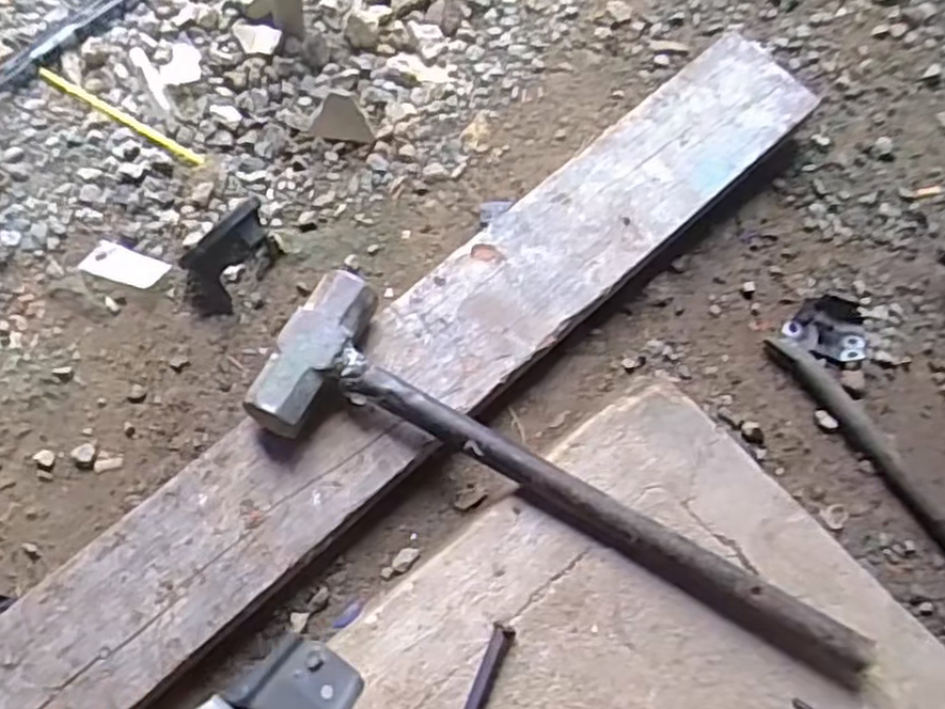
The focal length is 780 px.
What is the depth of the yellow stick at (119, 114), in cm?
99.1
